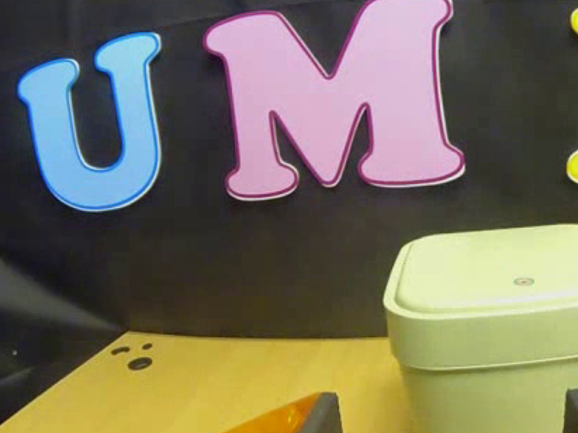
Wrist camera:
Using depth, how far is the pale green desktop garbage bin near 518,364 from the spot at 415,373, in inches? Reply in plain English. Answer: Straight line: 2.9 inches.
How far does the camera sit from the pale green desktop garbage bin near 518,364, in inches? Reply in plain English. Answer: Estimated at 9.8 inches.
How far off is the spot at 452,111 from whoever took this picture, in inches? Reply in plain English. Answer: The camera is 22.3 inches from the spot at 452,111.
Camera distance of the spot at 415,373, in inches? Reply in plain English. Answer: About 11.5 inches from the camera.
how far away is the spot at 161,114 from the camera in this shot
In inches, please. Reply in plain English. Answer: Around 27.1 inches.
Measured from the camera, is the spot at 551,259 farther than the spot at 393,374? Answer: Nope
how much further back is the spot at 173,232 compared to the spot at 301,128
In inches, please. Reply in plain English. Answer: Estimated 5.4 inches.
How far is the spot at 452,111 located from the spot at 301,128, in inches? Reply in plain English. Answer: They're about 8.3 inches apart.
